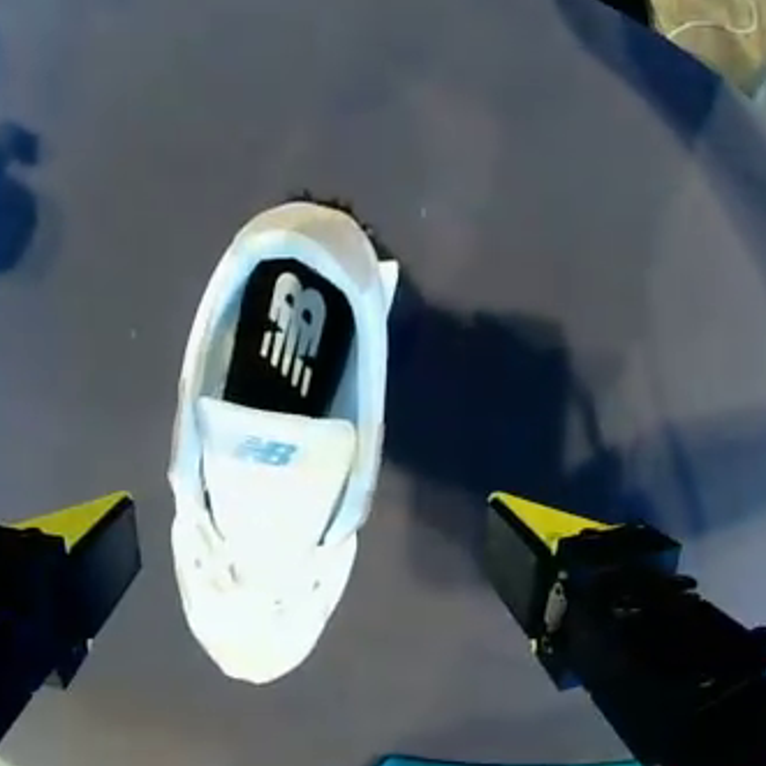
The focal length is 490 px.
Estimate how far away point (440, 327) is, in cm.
28.9
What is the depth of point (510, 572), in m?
0.09
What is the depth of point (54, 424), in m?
0.31
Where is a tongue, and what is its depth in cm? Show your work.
Pixel: (274, 466)
Opposite edges: (203, 480), (336, 502)
Apparent size = √((336 − 203)² + (502 − 480)²) = 135 px
True size ≈ 5.8 cm
Depth = focal length × true size / apparent size = 490 × 5.8 / 135 = 21.1 cm
